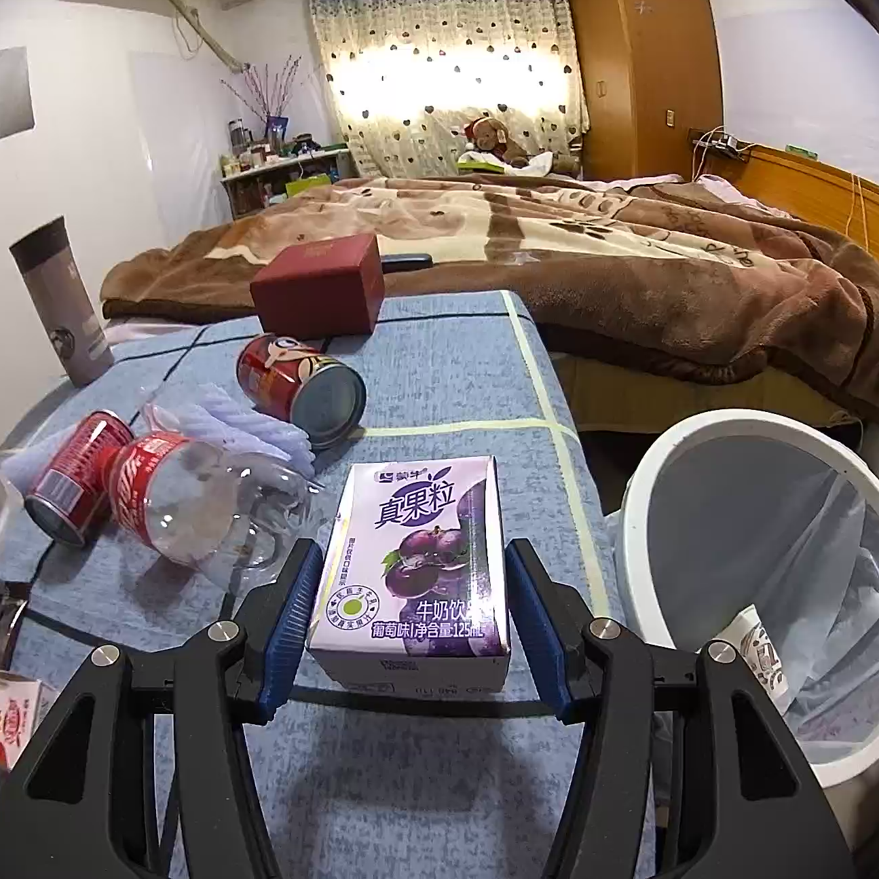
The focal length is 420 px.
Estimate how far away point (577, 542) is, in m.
0.170
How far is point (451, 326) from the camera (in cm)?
33.8
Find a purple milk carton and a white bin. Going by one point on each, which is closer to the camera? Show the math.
Purple milk carton: at (411, 613), depth ≈ 9.5 cm
White bin: at (743, 506), depth ≈ 22.4 cm
Compare the depths: 9.5 < 22.4
Answer: purple milk carton
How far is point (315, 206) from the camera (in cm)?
114.2
